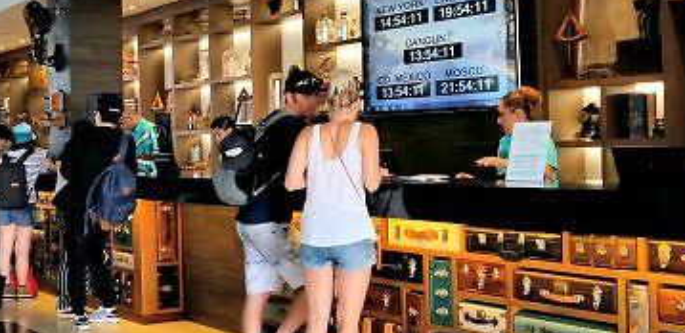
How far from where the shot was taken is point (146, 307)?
707 centimetres

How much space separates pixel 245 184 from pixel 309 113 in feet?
1.49

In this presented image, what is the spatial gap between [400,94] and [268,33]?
2.47 m

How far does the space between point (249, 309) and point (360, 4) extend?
14.9 ft

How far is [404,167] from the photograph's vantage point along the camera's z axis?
9.03 m

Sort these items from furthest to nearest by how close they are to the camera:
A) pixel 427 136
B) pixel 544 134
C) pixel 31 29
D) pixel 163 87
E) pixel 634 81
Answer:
pixel 163 87
pixel 31 29
pixel 427 136
pixel 634 81
pixel 544 134

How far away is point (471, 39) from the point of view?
317 inches

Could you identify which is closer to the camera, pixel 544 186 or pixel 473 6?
pixel 544 186

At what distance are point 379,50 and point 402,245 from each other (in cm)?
427

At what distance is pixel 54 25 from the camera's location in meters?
10.0

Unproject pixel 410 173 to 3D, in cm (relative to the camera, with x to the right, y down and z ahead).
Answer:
(56, 5, 898)

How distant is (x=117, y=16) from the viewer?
394 inches

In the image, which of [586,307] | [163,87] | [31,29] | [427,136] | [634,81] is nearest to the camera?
[586,307]

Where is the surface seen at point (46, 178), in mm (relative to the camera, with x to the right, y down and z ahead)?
(-2450, 107, 8524)

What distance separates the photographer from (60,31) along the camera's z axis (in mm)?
9914

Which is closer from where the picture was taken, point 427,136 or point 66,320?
point 66,320

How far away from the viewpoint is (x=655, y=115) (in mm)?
7140

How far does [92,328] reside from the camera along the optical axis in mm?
6964

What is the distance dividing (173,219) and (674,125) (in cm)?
330

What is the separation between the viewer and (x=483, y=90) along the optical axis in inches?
313

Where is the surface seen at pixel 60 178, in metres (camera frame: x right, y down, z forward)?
(-2.07, 0.09, 7.55)

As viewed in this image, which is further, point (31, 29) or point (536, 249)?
point (31, 29)

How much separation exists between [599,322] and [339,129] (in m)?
1.33
